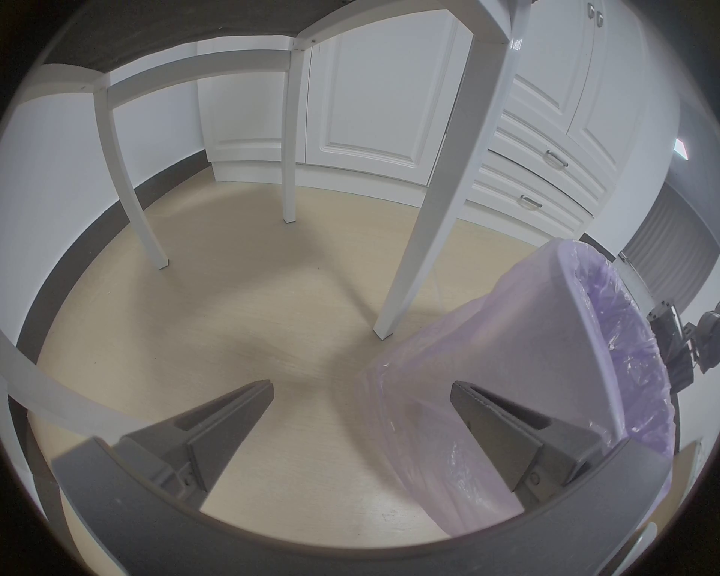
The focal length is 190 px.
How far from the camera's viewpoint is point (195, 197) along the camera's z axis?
1.703 ft

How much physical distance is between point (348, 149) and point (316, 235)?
31.1 centimetres

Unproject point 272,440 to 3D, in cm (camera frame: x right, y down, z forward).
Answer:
(-10.7, 18.4, 18.7)

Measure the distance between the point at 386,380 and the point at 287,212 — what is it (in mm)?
430

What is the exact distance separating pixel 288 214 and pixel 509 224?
2.591 feet

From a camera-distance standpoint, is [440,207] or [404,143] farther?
[404,143]

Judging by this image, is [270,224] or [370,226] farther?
[370,226]

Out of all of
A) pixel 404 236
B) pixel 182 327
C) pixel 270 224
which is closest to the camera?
pixel 182 327

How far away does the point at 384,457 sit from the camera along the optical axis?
0.192 metres

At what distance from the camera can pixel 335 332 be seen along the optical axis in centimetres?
29.8

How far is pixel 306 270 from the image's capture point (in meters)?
0.374

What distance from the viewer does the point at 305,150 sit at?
520 mm

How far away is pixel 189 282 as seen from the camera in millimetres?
308

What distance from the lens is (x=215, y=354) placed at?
0.782ft

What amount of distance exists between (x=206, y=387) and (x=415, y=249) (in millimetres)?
317

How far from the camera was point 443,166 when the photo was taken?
0.120m

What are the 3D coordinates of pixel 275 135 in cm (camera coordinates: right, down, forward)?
(-26.5, -48.0, 47.9)

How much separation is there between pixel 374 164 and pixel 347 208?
6.66 inches

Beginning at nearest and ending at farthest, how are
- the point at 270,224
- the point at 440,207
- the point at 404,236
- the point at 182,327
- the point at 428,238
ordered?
the point at 440,207
the point at 428,238
the point at 182,327
the point at 270,224
the point at 404,236

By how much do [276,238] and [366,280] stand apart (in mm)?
235

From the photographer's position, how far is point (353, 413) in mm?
225

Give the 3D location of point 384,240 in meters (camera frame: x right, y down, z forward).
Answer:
(0.063, -0.122, 0.480)

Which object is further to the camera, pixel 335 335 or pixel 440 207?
pixel 335 335
